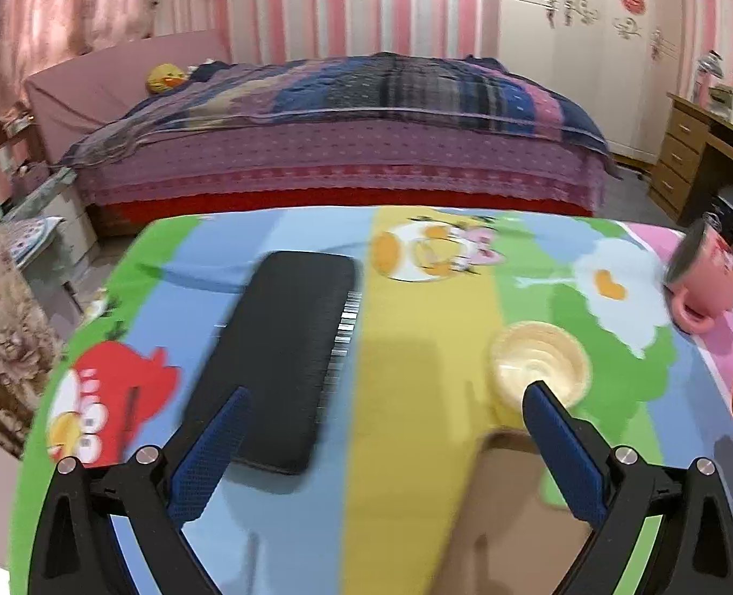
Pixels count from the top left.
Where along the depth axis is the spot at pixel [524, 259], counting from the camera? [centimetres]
Approximately 24.9 centimetres

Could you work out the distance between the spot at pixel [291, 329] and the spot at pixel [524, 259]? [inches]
Approximately 7.4 inches

